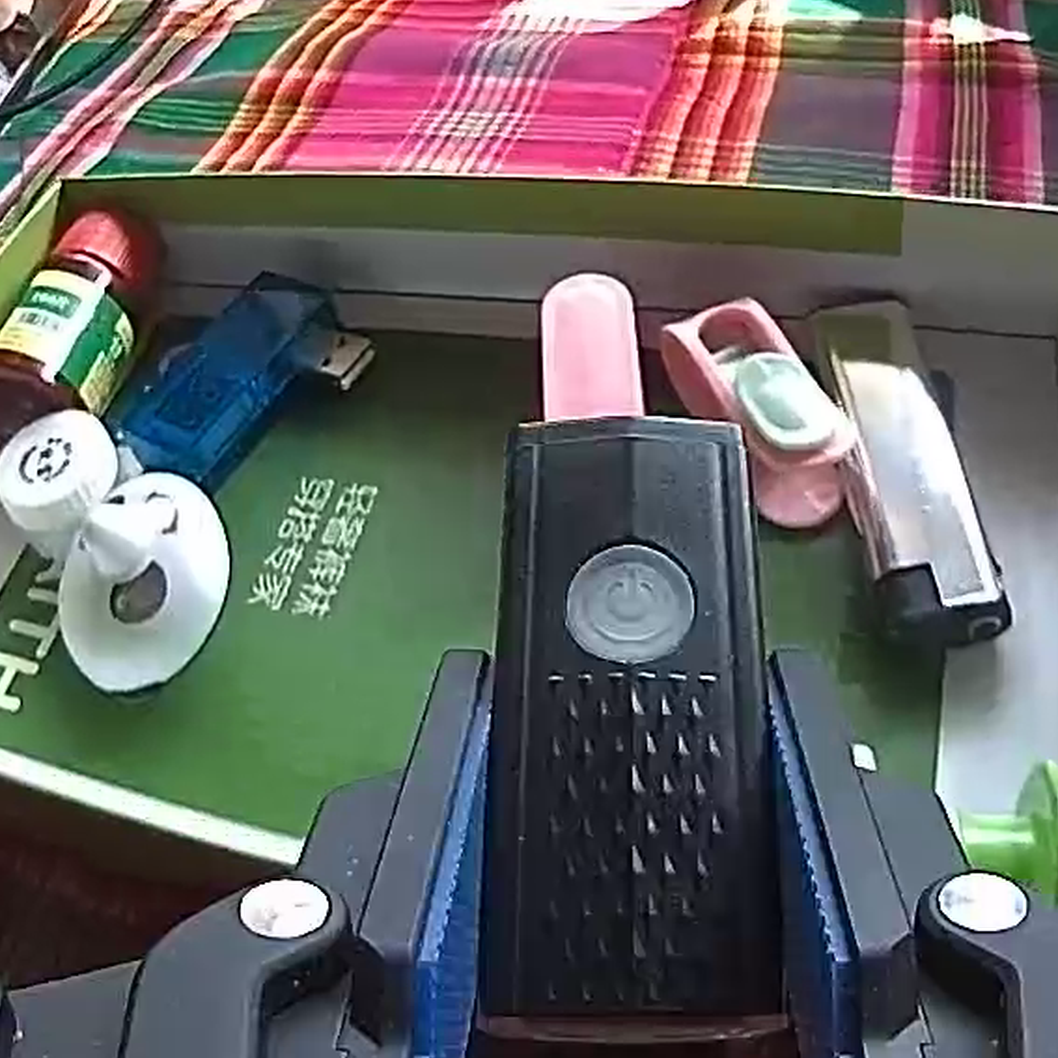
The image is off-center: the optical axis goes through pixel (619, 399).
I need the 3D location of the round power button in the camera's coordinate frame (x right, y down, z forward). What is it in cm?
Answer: (0.1, 2.1, 11.2)
